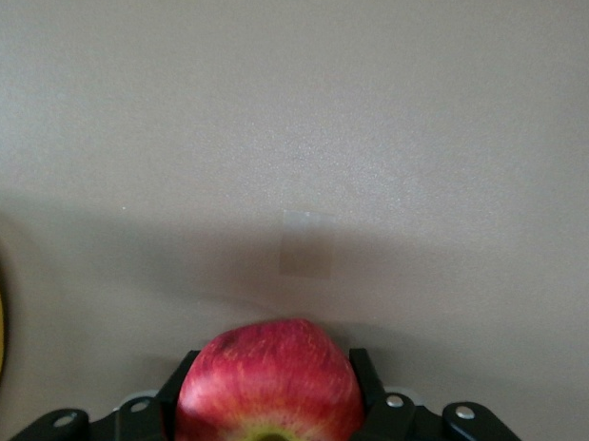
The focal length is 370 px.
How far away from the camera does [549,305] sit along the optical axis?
16.1 centimetres

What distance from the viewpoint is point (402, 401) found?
0.109 metres

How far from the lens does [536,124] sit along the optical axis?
0.514 feet

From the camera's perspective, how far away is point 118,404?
0.172 metres

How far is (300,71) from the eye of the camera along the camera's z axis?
0.160 meters

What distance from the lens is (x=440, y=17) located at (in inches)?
6.13

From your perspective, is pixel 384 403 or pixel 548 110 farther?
pixel 548 110

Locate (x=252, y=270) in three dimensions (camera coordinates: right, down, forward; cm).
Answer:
(-1.9, 2.3, 16.6)

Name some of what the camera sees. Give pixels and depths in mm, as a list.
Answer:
- apple (270, 385): 114 mm

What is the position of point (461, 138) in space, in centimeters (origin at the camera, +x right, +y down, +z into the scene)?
(7.3, -3.6, 15.9)

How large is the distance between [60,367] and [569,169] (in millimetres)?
248

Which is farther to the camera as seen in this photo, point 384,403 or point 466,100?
point 466,100

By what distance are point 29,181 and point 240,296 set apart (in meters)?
0.109

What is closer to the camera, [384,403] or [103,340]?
[384,403]

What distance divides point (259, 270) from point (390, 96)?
96 mm

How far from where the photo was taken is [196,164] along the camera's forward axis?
0.541 ft

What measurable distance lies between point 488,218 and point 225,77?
13.1cm

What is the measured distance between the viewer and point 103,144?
16.6cm
